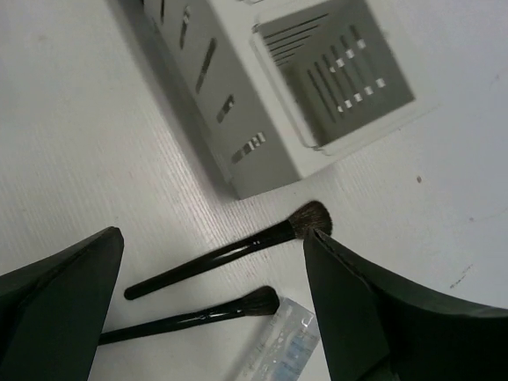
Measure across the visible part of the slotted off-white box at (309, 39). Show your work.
Actual size ≈ 14.9 cm
Endpoints: (192, 95), (387, 3)
Size in pixels = √((387 − 192)² + (95 − 3)²) = 216 px
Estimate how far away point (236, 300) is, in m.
0.297
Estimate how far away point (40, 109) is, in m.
0.282
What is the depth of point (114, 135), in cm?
29.2
